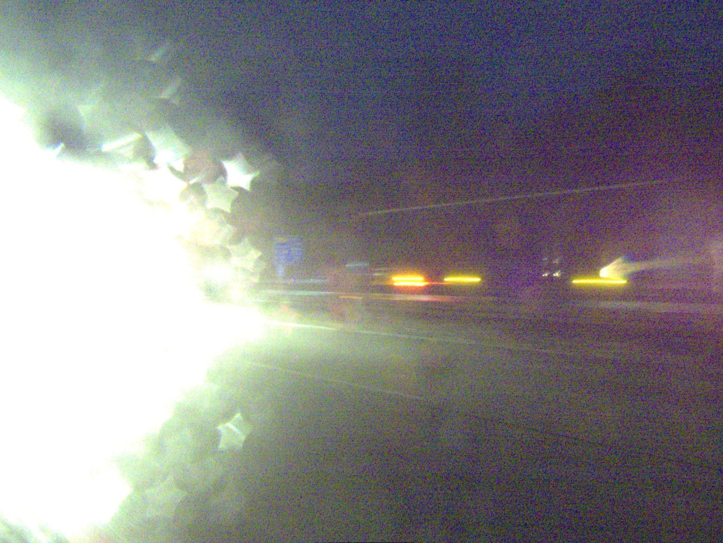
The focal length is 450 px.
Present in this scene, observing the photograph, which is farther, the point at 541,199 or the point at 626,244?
the point at 541,199

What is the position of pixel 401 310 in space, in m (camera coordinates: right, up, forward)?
(1.05, -1.01, 11.95)

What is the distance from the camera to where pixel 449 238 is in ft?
63.4

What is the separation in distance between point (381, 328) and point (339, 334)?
55.6 inches

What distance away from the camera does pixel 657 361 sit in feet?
24.6

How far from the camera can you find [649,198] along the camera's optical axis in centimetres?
1431

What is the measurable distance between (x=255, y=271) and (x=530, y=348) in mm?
38360

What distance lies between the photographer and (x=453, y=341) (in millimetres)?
10236

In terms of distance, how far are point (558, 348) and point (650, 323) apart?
1.66m

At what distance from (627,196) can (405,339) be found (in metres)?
9.46

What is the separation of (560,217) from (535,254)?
5.06 feet

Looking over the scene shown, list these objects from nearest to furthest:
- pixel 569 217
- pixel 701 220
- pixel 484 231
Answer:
pixel 701 220 → pixel 569 217 → pixel 484 231

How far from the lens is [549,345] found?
8.89m

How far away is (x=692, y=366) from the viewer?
7217 millimetres

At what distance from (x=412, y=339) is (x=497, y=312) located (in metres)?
2.14

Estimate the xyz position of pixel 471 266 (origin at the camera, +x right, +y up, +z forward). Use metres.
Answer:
(4.56, 0.20, 18.61)

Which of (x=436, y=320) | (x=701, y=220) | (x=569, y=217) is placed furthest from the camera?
(x=569, y=217)

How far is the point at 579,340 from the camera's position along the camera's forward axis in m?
8.86

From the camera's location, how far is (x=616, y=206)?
591 inches

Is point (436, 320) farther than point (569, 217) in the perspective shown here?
No

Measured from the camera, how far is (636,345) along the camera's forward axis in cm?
806

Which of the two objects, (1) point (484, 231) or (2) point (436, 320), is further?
(1) point (484, 231)

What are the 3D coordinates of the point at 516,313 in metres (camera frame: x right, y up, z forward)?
(3.41, -0.89, 9.82)
